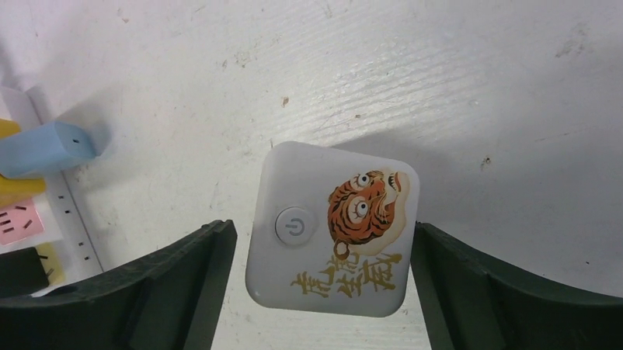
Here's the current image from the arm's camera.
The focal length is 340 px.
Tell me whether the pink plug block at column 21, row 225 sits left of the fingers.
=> Yes.
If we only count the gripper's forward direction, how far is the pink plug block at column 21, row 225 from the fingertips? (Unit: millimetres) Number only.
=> 61
